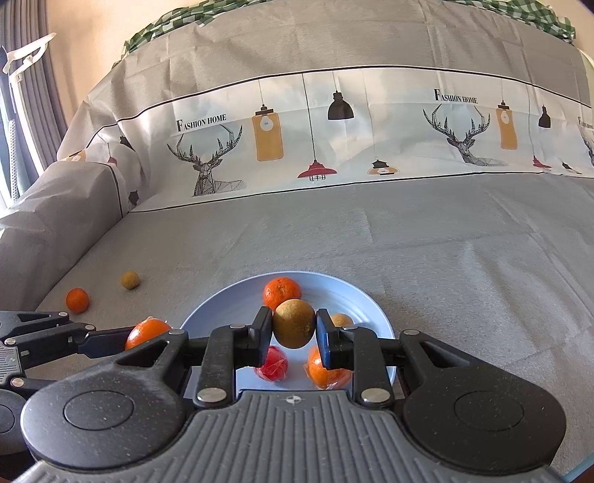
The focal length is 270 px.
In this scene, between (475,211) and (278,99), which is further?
(278,99)

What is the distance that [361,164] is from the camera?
1.865 feet

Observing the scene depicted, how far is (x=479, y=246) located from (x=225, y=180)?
519mm

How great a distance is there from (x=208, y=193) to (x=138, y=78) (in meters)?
0.39

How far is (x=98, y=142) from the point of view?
58.3 centimetres

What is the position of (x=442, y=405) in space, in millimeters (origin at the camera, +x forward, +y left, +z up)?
(48, -33, -34)

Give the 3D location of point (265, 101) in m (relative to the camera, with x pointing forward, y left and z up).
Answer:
(0.564, 0.063, 0.331)

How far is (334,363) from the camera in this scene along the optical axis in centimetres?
9.4

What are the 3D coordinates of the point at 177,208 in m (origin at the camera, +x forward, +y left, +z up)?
(0.554, 0.247, 0.085)

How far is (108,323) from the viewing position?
299 mm

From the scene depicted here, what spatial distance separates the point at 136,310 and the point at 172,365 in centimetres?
30.4

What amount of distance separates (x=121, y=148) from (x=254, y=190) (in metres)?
0.36

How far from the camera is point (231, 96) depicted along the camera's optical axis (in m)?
0.56

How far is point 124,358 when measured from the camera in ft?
0.21

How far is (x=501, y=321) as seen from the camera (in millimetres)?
219

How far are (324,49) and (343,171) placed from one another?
0.29 meters

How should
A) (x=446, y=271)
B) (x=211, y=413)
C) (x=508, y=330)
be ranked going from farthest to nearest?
(x=446, y=271), (x=508, y=330), (x=211, y=413)

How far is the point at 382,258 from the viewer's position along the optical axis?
33.5 cm

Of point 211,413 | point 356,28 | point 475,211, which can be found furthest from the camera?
point 356,28

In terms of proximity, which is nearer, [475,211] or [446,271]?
[446,271]

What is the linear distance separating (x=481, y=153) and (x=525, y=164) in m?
0.14

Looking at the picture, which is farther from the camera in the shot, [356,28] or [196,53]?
[196,53]

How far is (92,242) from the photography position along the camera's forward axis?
0.45m
